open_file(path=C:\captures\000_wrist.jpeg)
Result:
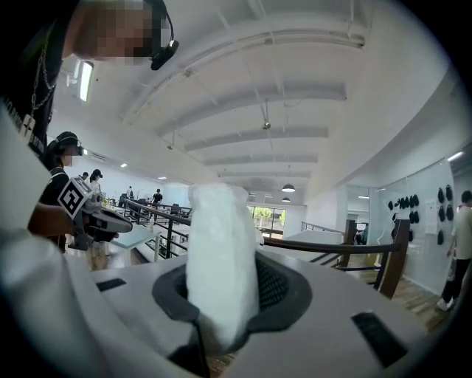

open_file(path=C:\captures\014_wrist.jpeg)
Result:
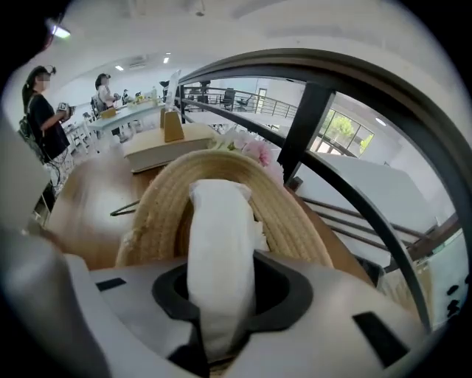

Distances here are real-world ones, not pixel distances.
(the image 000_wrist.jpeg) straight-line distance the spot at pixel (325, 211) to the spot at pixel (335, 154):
2.0 m.
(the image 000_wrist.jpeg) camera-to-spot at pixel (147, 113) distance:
2.4 m.
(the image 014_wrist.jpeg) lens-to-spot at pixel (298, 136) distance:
0.2 m.
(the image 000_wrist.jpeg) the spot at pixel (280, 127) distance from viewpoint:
2.9 m.
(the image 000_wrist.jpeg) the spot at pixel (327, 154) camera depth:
2.8 m.
